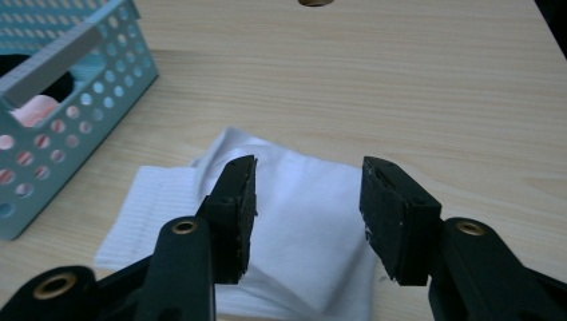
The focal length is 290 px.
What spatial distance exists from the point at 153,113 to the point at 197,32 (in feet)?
0.483

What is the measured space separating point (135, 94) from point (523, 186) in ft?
1.041

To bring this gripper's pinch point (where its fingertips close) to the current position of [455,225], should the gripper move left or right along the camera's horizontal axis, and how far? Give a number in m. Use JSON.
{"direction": "right", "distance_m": 0.032}

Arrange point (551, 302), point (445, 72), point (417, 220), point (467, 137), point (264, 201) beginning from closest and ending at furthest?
point (551, 302), point (417, 220), point (264, 201), point (467, 137), point (445, 72)

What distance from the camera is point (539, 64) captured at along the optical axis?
0.859ft

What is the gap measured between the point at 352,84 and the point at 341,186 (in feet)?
0.379

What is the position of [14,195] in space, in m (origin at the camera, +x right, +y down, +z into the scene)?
(-0.172, 0.022, 0.185)

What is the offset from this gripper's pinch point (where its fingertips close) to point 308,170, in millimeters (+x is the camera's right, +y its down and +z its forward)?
(9, -2, 94)

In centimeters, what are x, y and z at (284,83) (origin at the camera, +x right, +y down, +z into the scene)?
(0.2, -7.4, 27.7)

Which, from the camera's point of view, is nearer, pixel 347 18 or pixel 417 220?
pixel 417 220

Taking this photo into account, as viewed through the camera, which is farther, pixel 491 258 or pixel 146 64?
pixel 146 64

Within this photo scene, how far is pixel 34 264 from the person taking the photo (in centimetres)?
18.2

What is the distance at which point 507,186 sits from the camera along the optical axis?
0.187m

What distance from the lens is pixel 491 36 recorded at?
29.7cm

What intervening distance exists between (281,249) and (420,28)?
0.949ft

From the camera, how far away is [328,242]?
0.559ft

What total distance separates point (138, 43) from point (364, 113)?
0.698 ft

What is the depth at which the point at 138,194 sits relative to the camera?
20.9cm

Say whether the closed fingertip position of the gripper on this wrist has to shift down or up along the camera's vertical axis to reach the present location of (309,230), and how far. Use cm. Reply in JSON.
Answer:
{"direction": "down", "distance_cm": 3.4}

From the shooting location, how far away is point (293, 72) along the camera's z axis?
0.286 meters

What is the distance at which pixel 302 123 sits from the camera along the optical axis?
0.240 m

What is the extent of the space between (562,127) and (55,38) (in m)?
0.470

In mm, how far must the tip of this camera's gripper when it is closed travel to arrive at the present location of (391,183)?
37

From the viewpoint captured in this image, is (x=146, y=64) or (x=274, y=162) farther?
(x=146, y=64)

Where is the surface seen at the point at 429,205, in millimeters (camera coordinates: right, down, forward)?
(36, 11, 70)

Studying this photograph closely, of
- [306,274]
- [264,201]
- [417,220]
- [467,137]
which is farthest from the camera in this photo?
[467,137]

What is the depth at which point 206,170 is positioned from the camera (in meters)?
0.211
